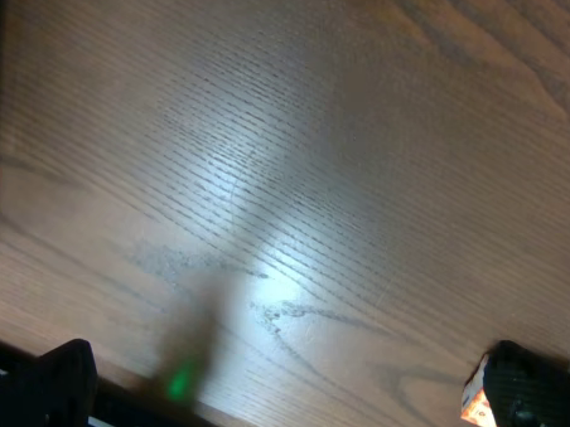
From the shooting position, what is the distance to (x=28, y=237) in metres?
0.32

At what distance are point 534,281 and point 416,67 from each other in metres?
0.17

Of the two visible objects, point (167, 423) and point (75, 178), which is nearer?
point (75, 178)

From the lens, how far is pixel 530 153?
236 mm

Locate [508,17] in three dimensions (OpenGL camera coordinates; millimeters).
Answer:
(114, 101, -208)

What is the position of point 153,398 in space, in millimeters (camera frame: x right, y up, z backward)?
(-125, -177, -387)

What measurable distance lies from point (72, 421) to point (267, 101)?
0.642 ft

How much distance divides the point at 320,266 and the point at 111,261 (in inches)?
6.40

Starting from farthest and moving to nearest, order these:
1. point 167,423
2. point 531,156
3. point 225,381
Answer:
point 167,423 > point 225,381 > point 531,156

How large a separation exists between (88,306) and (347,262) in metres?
0.22

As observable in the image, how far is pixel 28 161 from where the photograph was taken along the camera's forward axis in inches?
11.34

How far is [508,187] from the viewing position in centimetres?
24.7

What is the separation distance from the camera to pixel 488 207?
0.26m

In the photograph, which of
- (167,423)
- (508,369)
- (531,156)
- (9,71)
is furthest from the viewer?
(167,423)

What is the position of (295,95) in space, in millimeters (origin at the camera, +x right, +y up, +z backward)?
(6, 70, -241)

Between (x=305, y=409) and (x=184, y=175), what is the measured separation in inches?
9.30

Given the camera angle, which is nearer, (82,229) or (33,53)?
(33,53)

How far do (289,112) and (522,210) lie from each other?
0.515ft

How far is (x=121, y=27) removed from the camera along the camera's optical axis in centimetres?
23.8

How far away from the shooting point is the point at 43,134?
0.907 feet

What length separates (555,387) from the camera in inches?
2.82

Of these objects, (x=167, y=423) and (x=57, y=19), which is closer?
(x=57, y=19)

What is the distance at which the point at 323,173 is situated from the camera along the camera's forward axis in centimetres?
26.0
